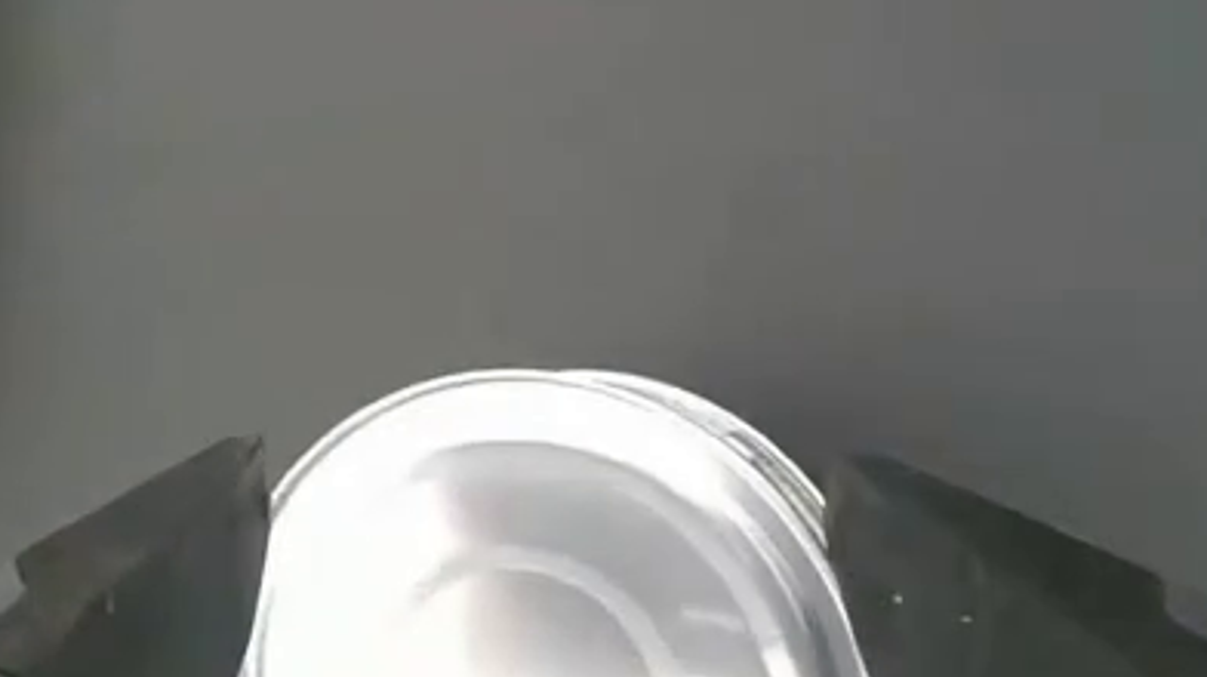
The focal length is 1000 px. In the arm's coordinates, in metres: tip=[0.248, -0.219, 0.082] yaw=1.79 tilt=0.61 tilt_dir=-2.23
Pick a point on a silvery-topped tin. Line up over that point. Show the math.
Silvery-topped tin: pixel (540, 595)
Spot straight below the gripper: (633, 462)
Gap right in the picture ≈ -0.015 m
Gap up in the picture ≈ -0.020 m
Picture right, in the arm's axes = (cos(yaw), sin(yaw)) = (cos(1.79), sin(1.79)) = (-0.217, 0.976)
Picture up, in the arm's axes = (-sin(yaw), cos(yaw)) = (-0.976, -0.217)
Move = gap right · picture right + gap up · picture up = -0.015 · (-0.217, 0.976) + (-0.020) · (-0.976, -0.217) = (0.023, -0.010) m
Goal = tip + move = (0.248, -0.219) + (0.023, -0.010) = (0.271, -0.229) m
Length of the move = √(0.023² + (-0.010)²) = 0.025 m
Lined up before moving (within 0.02 m)? 0.025 ≥ 0.02, so no
